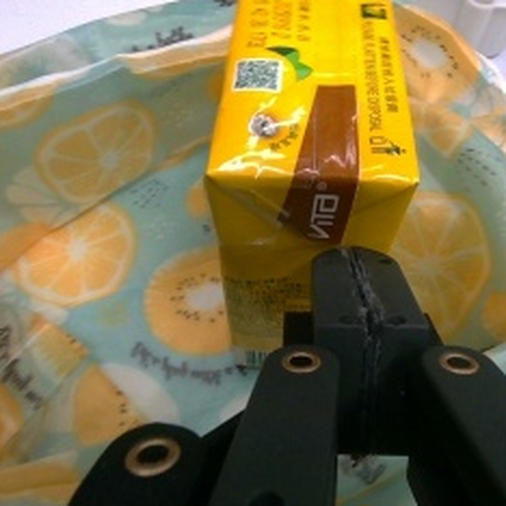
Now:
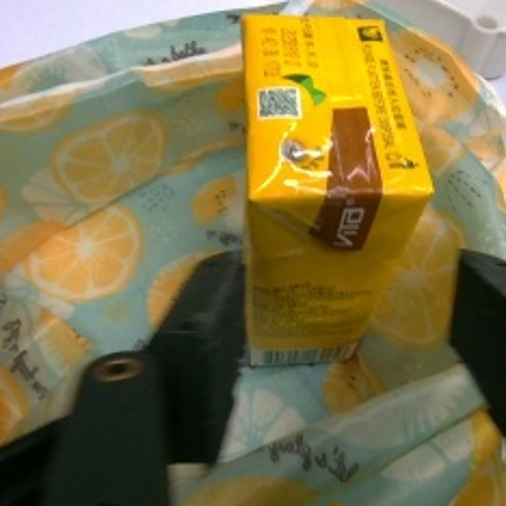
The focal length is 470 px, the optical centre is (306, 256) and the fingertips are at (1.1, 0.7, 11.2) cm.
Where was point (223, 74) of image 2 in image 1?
[214, 58]
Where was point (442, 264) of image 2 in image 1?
[457, 249]
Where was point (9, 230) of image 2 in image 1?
out of view
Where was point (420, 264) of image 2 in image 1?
[434, 250]
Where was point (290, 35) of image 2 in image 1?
[284, 7]
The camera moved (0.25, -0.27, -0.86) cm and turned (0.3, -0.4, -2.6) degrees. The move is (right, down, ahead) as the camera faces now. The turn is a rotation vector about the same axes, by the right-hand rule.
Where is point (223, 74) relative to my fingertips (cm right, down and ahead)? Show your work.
Match in image 1: (214, 58)
Lens distortion: small
Without the rotation = (214, 58) rotated by (-0.3, 0.4, 2.6) degrees = (227, 57)
Disparity in y = 57 - 74 = -17 px
Pixels from centre = 57 - 256 = -199 px
Depth = (focal length × move down - pixels from centre × move ahead) / disparity = (470 × (-0.27) - (-199) × (-0.86)) / (-17) = (-126.9 - 171.14) / (-17) = -298.04 / (-17) = 17.5 cm
Right of the camera = (x - centre x) × depth / focal length = (223 - 306) × 17.5 / 470 = -3.1 cm
Down from the camera = (y - centre y) × depth / focal length = (74 - 256) × 17.5 / 470 = -6.8 cm
From the fingertips = (right, down, depth) - fingertips = (-3.1, -6.8, 17.5) - (1.1, 0.7, 11.2) = (-4.2, -7.5, 6.3) cm
If I closed now, would that point be between the fingertips? no
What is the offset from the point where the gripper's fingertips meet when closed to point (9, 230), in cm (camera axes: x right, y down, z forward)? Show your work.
Match in image 1: out of view, so can't triangulate
Depth by eye ≈ 19.0 cm
Right of the camera = (x - centre x) × depth / focal length = (9 - 306) × 19.0 / 470 = -12.0 cm
Down from the camera = (y - centre y) × depth / focal length = (230 - 256) × 19.0 / 470 = -1.1 cm
From the fingertips = (right, down, depth) - fingertips = (-12.0, -1.1, 19.0) - (1.1, 0.7, 11.2) = (-13.1, -1.8, 7.8) cm
If I closed now, would that point be between the fingertips? no
